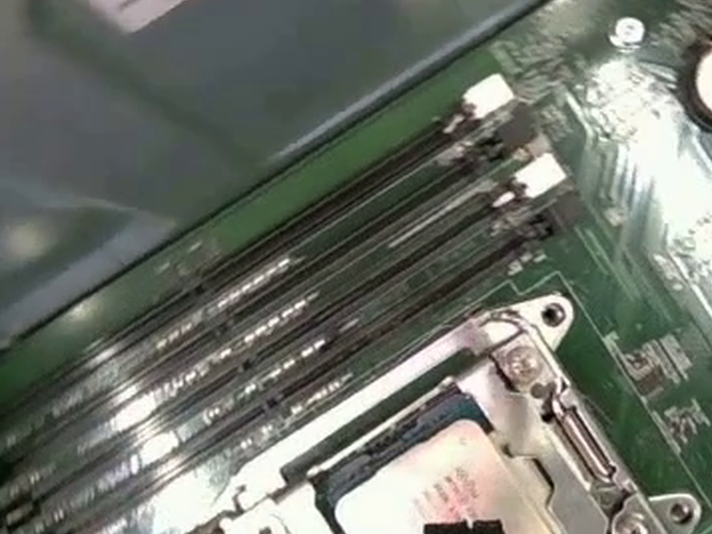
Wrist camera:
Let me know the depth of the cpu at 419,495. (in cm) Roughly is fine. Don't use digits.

eighteen centimetres

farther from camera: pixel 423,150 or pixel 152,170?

pixel 423,150

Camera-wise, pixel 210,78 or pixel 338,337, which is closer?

pixel 210,78

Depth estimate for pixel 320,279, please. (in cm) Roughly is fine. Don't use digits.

nineteen centimetres

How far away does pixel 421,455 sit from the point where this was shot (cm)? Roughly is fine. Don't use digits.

eighteen centimetres

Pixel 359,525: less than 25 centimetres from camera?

yes

